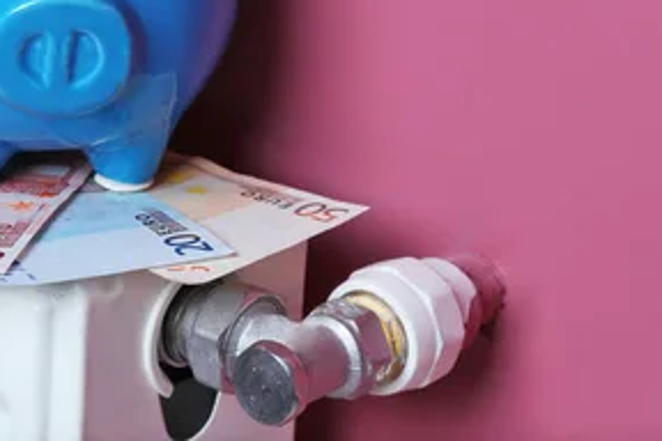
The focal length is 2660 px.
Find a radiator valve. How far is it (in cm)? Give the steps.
Position in the image: (334, 336)
Edge pixels: (162, 359), (499, 306)
Apparent size = √((499 − 162)² + (359 − 306)²) = 341 px
Actual size ≈ 9.7 cm
Depth = focal length × actual size / apparent size = 2660 × 9.7 / 341 = 75.7 cm
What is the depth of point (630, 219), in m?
0.757
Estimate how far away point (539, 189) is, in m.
0.776
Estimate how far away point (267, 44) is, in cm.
83.4
